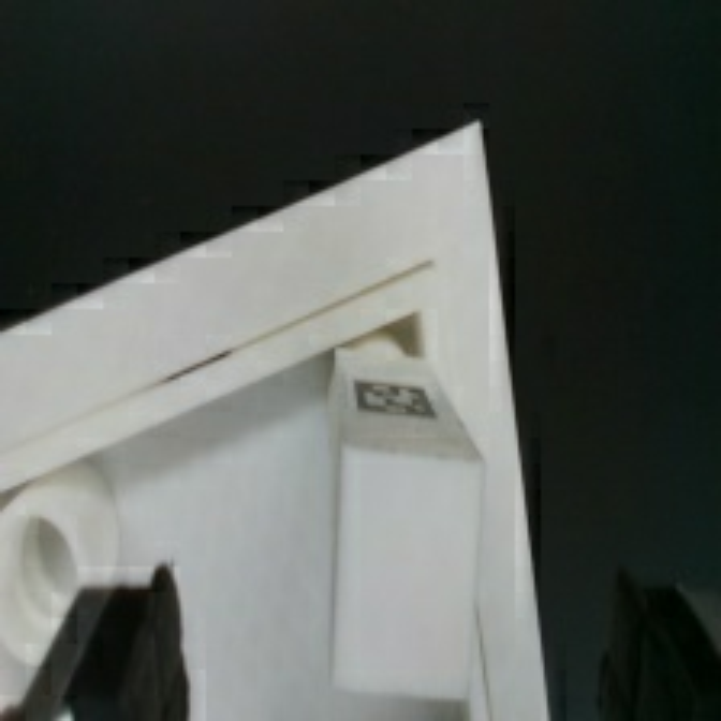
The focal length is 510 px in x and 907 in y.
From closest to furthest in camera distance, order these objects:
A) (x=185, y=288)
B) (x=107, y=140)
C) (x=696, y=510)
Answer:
1. (x=185, y=288)
2. (x=107, y=140)
3. (x=696, y=510)

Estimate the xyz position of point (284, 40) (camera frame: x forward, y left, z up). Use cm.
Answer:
(18.2, 2.9, 6.3)

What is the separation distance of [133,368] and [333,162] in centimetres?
7.9

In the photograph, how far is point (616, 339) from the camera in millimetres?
202

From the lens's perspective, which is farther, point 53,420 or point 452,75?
point 452,75

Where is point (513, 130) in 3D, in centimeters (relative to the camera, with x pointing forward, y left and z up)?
(19.2, -5.6, 4.8)

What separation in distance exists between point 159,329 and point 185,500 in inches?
1.84

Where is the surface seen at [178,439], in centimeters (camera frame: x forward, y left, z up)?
(18.9, 6.9, -1.8)

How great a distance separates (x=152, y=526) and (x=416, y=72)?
137 mm

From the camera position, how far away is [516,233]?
19.5cm

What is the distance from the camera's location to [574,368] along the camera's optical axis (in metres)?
0.202

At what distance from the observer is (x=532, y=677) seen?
0.182m

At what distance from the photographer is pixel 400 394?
0.136m

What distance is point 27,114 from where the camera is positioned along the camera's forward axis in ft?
0.582

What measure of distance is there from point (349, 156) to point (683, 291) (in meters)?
0.136

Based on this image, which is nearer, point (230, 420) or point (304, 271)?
point (304, 271)

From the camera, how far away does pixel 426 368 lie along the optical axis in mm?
161

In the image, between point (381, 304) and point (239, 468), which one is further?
point (239, 468)

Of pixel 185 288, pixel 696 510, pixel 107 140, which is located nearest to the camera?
pixel 185 288

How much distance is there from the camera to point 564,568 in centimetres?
21.0

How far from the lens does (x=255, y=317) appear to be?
162 mm

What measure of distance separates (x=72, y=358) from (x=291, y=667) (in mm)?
102
